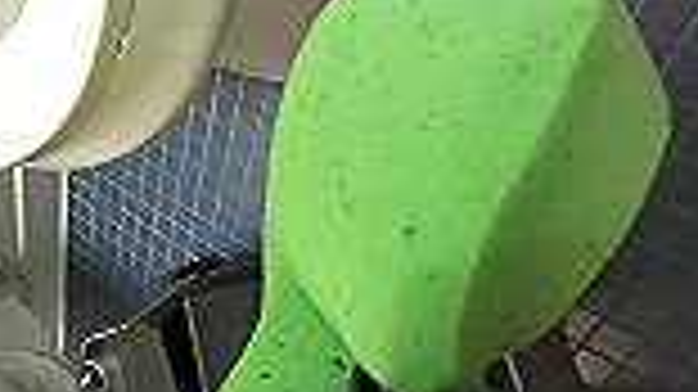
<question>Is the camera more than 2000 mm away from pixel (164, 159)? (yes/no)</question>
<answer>No</answer>
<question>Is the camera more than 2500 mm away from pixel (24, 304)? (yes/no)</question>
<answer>No</answer>
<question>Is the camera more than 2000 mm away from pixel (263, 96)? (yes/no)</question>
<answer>No</answer>
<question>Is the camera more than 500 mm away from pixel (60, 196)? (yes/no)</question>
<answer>Yes</answer>
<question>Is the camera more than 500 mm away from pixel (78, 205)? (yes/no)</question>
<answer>Yes</answer>
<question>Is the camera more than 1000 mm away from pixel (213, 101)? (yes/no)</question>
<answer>No</answer>
